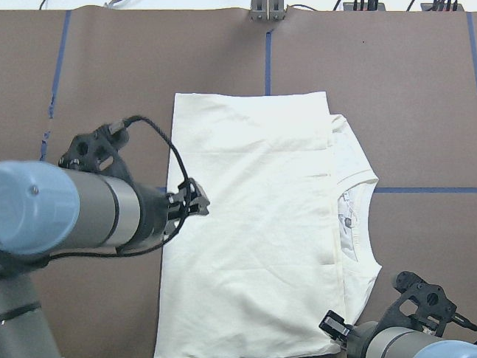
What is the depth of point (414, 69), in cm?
99.2
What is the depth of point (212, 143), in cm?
90.8
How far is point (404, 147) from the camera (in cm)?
93.3
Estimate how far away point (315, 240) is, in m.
0.860
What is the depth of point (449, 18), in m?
1.041
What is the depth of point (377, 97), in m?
0.974
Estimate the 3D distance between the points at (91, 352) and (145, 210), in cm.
33.9
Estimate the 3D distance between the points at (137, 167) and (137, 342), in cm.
31.3
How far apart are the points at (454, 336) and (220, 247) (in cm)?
40.1
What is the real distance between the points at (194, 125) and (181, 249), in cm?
24.0
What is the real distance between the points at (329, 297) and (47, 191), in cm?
48.4
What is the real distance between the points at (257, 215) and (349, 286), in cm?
19.5
